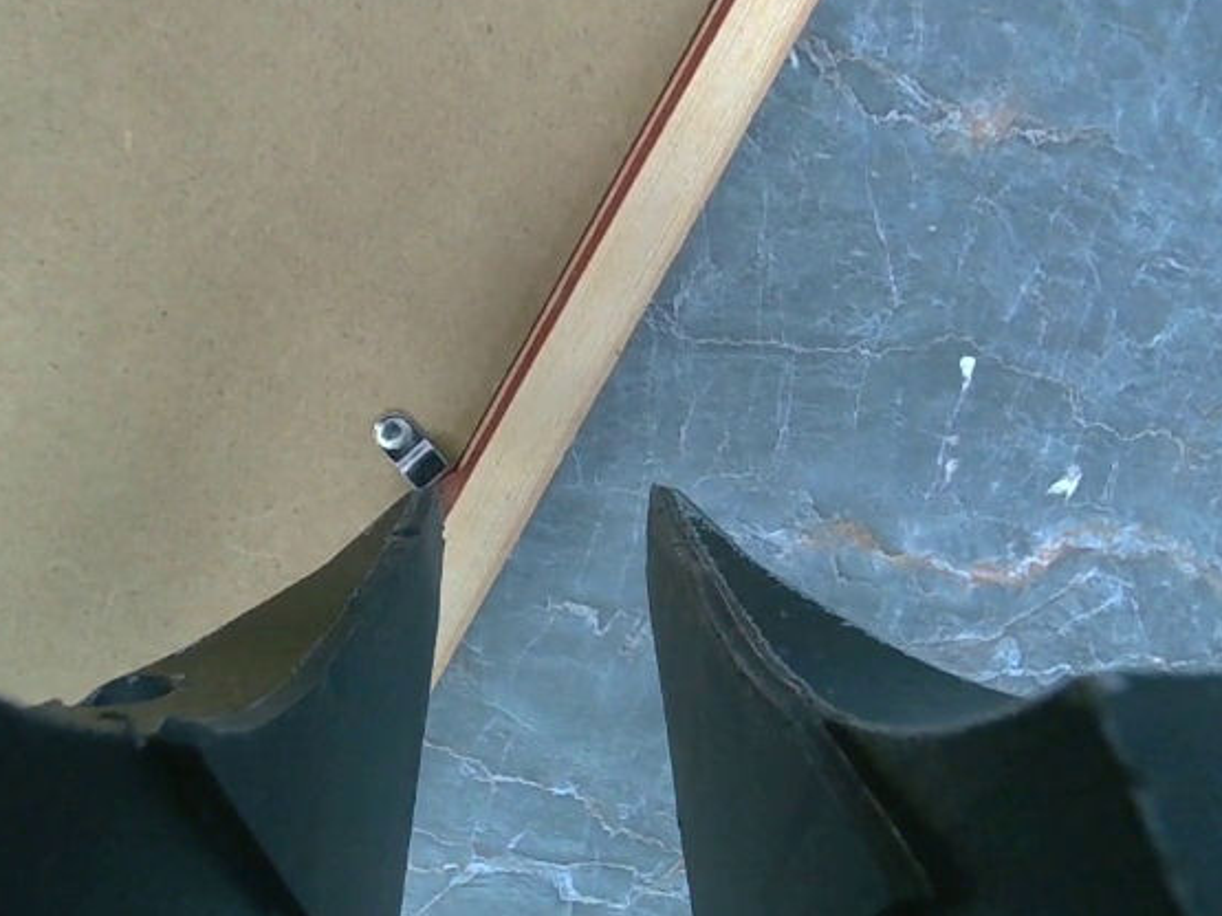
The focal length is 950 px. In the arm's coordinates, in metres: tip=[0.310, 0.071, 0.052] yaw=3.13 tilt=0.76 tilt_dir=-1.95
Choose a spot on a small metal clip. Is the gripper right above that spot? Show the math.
Small metal clip: pixel (401, 439)
Going straight down, the gripper lands at: (484, 456)
Gap right in the picture ≈ -0.016 m
Gap up in the picture ≈ 0.005 m
Picture right, in the arm's axes = (cos(yaw), sin(yaw)) = (cos(3.13), sin(3.13)) = (-1.000, 0.012)
Picture up, in the arm's axes = (-sin(yaw), cos(yaw)) = (-0.012, -1.000)
Move = gap right * picture right + gap up * picture up = -0.016 * (-1.000, 0.012) + 0.005 * (-0.012, -1.000) = (0.016, -0.005) m
Target = tip + move = (0.310, 0.071) + (0.016, -0.005) = (0.326, 0.066) m
Length of the move = sqrt(0.016^2 + (-0.005)^2) = 0.017 m
Lined up (within 0.02 m)? 0.017 < 0.02, so yes
